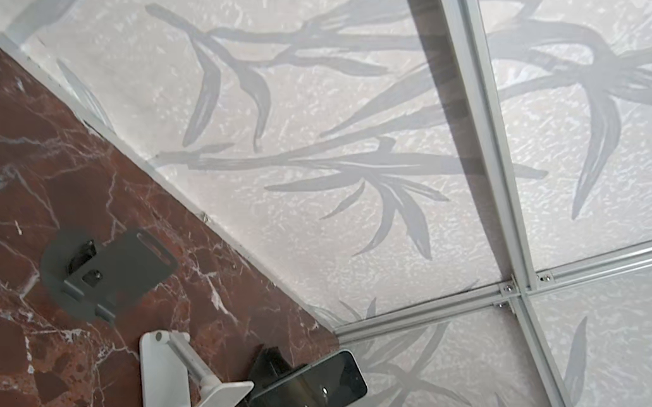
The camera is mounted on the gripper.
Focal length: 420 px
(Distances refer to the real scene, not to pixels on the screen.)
Point (283, 385) and point (195, 303) sit about 14.9 centimetres from each other.
Between point (402, 234) and point (283, 385), the one more in the foreground is point (283, 385).
Relative to the camera, point (527, 242) sits at a depth of 73.7 centimetres.
Point (618, 253) is farther from the camera than point (161, 255) by 49.5 centimetres.
Judging by eye, point (510, 337) is 86.4 centimetres from the camera.
Going straight from point (161, 255) to point (402, 234) covers 48.4 centimetres.
